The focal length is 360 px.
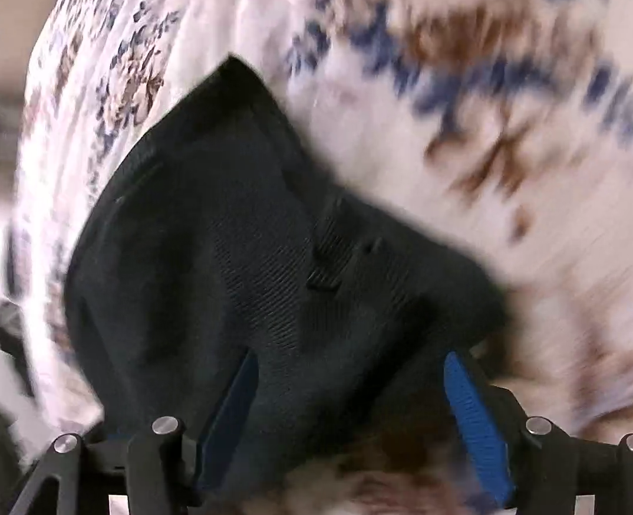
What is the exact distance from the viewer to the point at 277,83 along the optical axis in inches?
8.47

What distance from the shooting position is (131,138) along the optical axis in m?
0.31

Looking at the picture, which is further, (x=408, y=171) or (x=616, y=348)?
(x=408, y=171)

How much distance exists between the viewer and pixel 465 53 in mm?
153

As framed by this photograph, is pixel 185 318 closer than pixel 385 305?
No

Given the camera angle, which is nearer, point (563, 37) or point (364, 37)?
point (563, 37)

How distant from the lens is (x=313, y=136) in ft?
0.66

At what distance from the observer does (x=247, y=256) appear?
0.17 meters

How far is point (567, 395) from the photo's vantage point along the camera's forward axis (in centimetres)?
12.6

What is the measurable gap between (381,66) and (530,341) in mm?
161

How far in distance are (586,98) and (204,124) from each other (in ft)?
0.67

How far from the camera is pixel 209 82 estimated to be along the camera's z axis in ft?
0.63

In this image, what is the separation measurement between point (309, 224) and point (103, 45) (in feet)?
1.59

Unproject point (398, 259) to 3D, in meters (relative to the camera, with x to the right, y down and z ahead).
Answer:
(0.032, 0.001, 0.140)

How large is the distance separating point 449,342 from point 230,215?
4.80 inches

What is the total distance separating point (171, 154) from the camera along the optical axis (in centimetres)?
19.9

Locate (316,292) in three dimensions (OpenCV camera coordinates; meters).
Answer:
(0.000, 0.015, 0.154)

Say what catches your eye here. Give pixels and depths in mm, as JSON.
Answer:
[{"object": "garment", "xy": [259, 271], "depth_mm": 169}]
